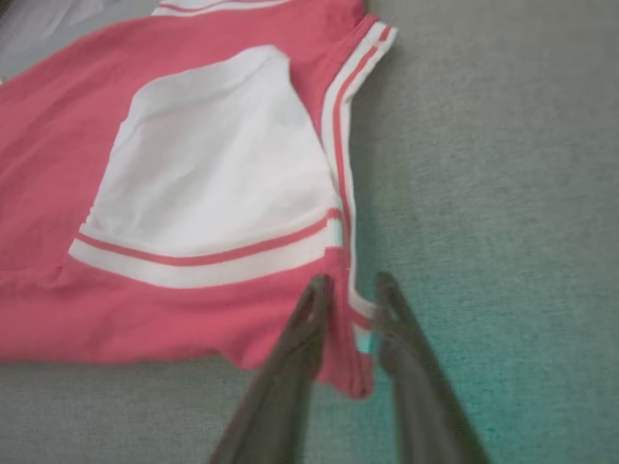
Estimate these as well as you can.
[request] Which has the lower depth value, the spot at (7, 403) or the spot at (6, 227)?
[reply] spot at (7, 403)
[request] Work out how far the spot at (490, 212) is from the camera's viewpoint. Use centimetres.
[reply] 12.5
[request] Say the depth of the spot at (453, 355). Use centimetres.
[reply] 11.4
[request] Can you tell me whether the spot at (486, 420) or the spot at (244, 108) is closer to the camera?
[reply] spot at (486, 420)
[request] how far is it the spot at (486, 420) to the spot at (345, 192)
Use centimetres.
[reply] 10.2
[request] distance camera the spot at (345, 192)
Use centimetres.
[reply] 12.9
